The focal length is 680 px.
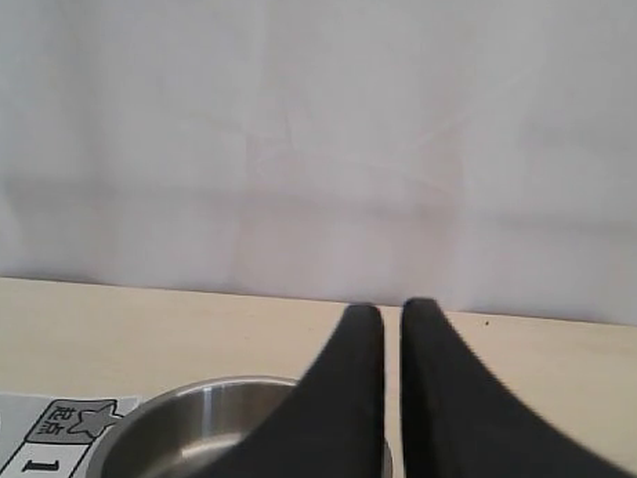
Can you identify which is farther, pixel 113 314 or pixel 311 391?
pixel 113 314

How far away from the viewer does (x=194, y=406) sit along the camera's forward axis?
502 millimetres

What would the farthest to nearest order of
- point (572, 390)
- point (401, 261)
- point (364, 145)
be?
point (401, 261) → point (364, 145) → point (572, 390)

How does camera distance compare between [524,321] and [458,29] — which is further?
[524,321]

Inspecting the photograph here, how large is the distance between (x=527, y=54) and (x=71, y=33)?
0.435 m

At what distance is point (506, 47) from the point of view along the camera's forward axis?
0.629m

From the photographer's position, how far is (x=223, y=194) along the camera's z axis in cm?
70.6

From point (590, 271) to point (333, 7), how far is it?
37.9 cm

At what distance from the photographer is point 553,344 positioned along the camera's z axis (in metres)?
0.675

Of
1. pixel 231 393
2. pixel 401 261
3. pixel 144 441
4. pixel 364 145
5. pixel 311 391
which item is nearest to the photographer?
pixel 311 391

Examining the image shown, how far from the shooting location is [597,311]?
0.721m

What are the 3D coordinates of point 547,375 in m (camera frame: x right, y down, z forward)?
(0.209, 0.124, 0.620)

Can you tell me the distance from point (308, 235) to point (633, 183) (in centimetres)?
33.4

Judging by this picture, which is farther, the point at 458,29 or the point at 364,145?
the point at 364,145

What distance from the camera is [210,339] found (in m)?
0.653

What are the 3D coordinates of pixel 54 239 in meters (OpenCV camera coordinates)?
(-0.274, 0.000, 0.739)

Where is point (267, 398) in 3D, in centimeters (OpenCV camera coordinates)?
(-3.7, 11.6, 51.2)

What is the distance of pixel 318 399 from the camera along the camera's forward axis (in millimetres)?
83

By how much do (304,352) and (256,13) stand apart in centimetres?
32.1

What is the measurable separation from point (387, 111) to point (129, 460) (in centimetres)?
38.4

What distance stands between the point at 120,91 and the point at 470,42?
1.124 ft

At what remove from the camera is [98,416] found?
0.535 metres

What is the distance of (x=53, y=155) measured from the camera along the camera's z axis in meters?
0.705
